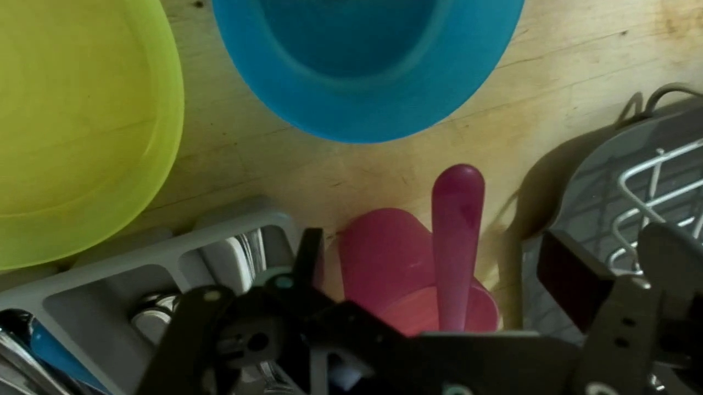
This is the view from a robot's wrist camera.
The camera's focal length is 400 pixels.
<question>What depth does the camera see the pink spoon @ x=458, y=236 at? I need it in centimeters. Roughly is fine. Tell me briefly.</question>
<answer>Seen from the camera, the pink spoon @ x=458, y=236 lies at a depth of 16 centimetres.</answer>
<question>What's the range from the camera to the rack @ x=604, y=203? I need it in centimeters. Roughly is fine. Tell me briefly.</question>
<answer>The z-distance from the camera to the rack @ x=604, y=203 is 27 centimetres.</answer>
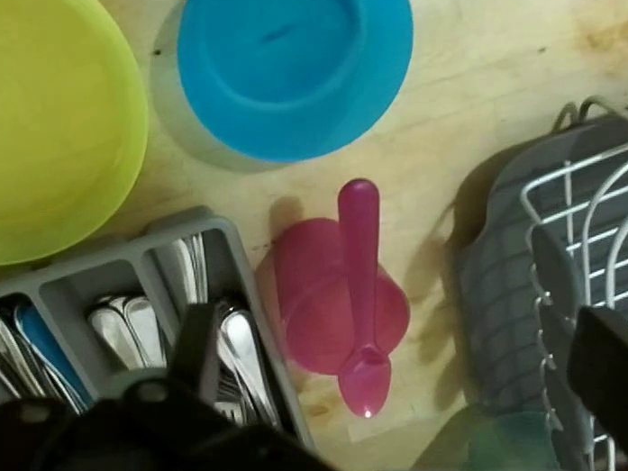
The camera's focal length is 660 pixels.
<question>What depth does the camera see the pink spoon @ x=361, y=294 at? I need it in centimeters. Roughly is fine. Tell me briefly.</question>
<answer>Seen from the camera, the pink spoon @ x=361, y=294 lies at a depth of 37 centimetres.</answer>
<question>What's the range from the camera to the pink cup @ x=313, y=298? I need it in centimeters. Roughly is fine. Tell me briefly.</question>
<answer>The z-distance from the camera to the pink cup @ x=313, y=298 is 37 centimetres.</answer>
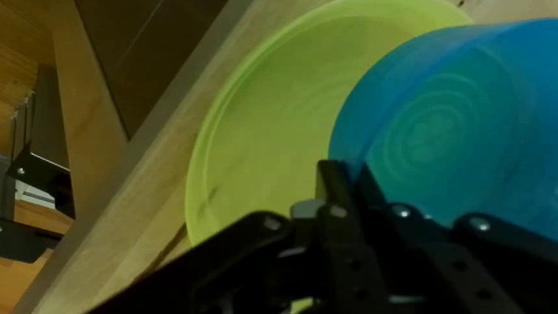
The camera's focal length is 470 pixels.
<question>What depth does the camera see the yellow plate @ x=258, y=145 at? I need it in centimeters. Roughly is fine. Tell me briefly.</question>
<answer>Seen from the camera, the yellow plate @ x=258, y=145 lies at a depth of 24 centimetres.</answer>
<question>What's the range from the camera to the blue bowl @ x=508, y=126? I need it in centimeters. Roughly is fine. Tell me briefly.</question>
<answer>The z-distance from the camera to the blue bowl @ x=508, y=126 is 21 centimetres.</answer>
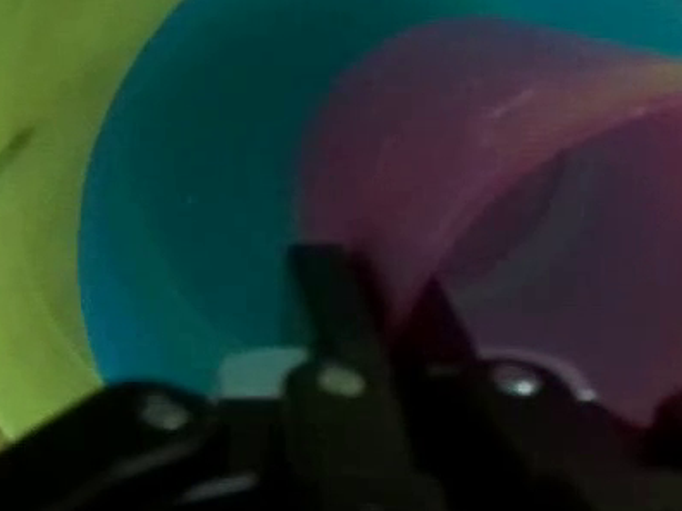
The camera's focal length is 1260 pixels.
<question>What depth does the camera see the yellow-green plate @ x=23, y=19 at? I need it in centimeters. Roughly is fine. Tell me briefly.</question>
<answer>Seen from the camera, the yellow-green plate @ x=23, y=19 lies at a depth of 23 centimetres.</answer>
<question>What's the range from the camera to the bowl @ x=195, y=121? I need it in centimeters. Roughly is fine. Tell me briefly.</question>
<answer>The z-distance from the camera to the bowl @ x=195, y=121 is 21 centimetres.</answer>
